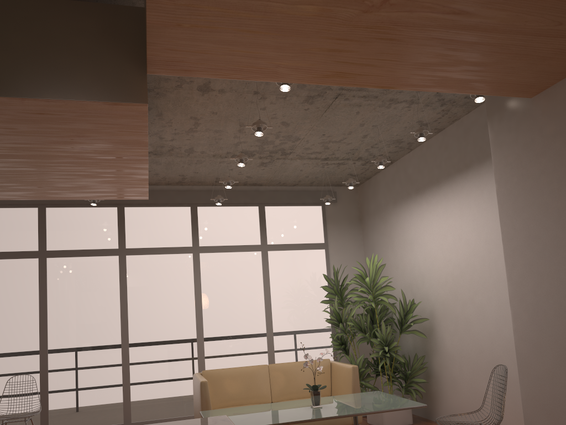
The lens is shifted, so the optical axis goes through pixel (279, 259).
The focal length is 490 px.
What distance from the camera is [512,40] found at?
2625mm

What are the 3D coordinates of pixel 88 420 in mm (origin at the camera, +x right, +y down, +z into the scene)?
(-2514, 2117, 6427)

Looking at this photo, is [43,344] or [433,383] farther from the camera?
[43,344]

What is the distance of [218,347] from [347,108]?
3815 millimetres

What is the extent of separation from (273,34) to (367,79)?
2.57ft

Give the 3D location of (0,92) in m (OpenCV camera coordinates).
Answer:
(-1.44, -0.86, 2.51)

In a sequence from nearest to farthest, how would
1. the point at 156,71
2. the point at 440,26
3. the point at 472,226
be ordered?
the point at 440,26 → the point at 156,71 → the point at 472,226

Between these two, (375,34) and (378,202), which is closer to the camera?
(375,34)

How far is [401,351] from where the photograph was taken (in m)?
6.73

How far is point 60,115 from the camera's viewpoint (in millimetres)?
2777

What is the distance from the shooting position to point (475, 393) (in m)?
5.21

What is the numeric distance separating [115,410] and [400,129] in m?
5.08

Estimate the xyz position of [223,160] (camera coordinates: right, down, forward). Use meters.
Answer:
(-0.71, -1.25, 6.13)

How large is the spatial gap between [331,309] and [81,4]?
4.79m

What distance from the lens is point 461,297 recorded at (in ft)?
17.7

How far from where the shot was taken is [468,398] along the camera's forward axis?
532cm

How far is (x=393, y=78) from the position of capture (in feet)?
9.76

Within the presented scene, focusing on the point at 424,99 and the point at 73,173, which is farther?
the point at 424,99

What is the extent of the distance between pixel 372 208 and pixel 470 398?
318 cm

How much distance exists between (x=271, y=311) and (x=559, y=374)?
4456 mm

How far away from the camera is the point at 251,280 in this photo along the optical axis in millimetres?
7232

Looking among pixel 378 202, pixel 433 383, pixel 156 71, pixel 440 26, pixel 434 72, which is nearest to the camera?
pixel 440 26

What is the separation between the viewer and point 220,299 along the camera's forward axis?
7.08 m
